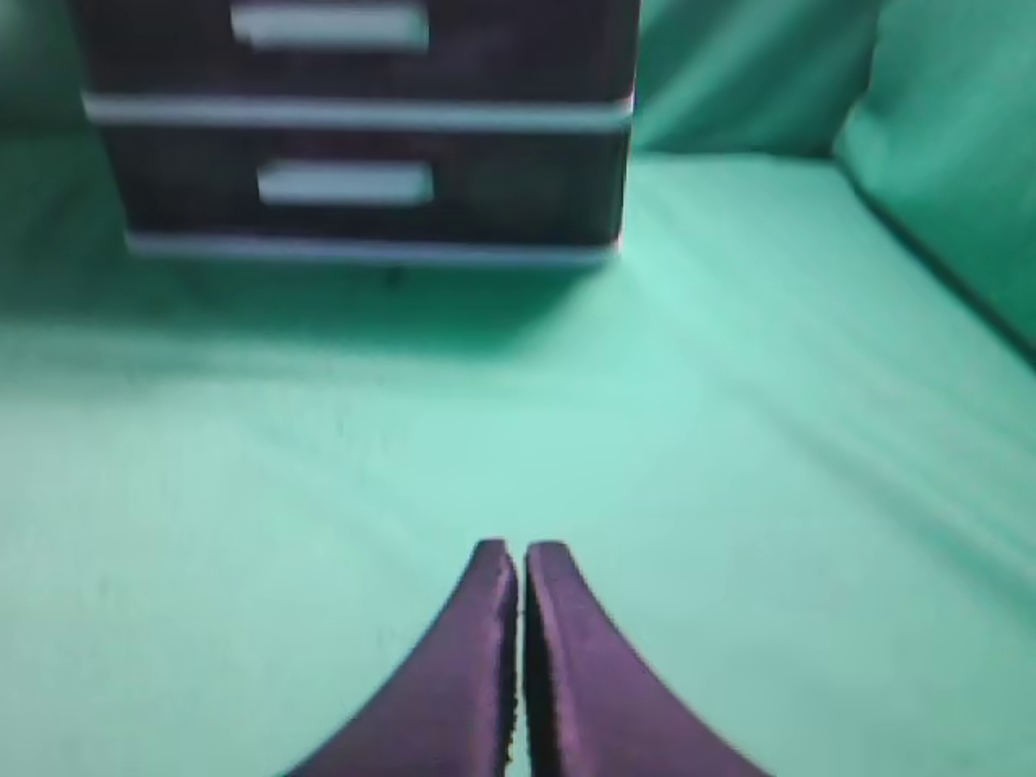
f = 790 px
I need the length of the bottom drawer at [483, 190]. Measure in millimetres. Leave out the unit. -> 319
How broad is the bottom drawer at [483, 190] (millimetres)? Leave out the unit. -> 72
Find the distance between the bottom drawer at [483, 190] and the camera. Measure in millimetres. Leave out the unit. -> 481
